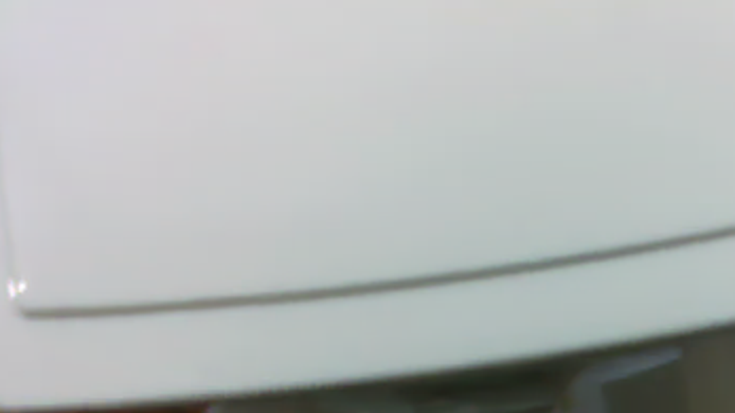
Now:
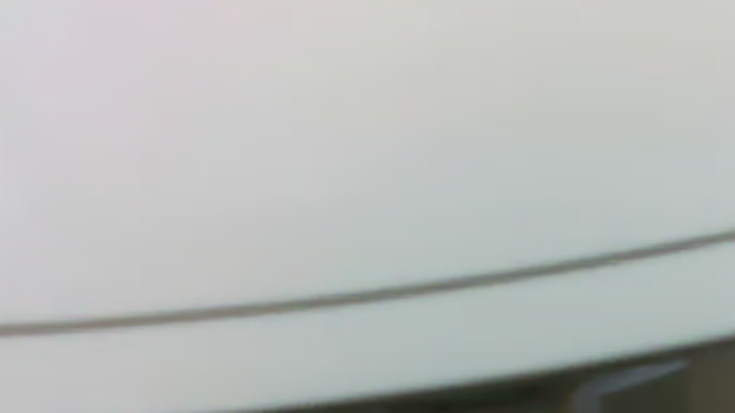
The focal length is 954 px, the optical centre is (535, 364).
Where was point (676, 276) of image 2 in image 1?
[665, 270]
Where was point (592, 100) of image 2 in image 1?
[590, 109]
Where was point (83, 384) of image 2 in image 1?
[128, 363]
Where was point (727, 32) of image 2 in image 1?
[714, 48]
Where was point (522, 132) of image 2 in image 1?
[526, 138]
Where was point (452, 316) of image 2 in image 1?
[460, 305]
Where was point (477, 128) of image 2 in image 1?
[485, 134]
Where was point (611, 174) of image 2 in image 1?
[606, 177]
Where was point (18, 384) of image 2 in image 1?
[69, 362]
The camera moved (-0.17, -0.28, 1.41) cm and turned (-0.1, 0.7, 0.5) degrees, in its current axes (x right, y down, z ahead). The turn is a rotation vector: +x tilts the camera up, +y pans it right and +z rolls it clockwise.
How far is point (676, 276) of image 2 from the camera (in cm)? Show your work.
Same point in image 1: (665, 270)
Lens distortion: small
Corrected for the turn = (665, 270) rotated by (0.1, -0.7, -0.5) degrees = (652, 267)
Disparity in x = 652 − 676 = -24 px
Pixels from centre = 652 − 535 = 117 px
Depth = (focal length × move right − pixels from centre × move ahead) / disparity = (954 × (-0.17) − 117 × 1.41) / (-24) = (-162.18 − 164.97) / (-24) = -327.15 / (-24) = 13.6 cm
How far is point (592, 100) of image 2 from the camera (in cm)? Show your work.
Same point in image 1: (590, 109)
Lens distortion: small
Corrected for the turn = (590, 109) rotated by (0.1, -0.7, -0.5) degrees = (576, 107)
Disparity in x = 576 − 592 = -16 px
Pixels from centre = 576 − 535 = 41 px
Depth = (focal length × move right − pixels from centre × move ahead) / disparity = (954 × (-0.17) − 41 × 1.41) / (-16) = (-162.18 − 57.81) / (-16) = -219.99 / (-16) = 13.7 cm
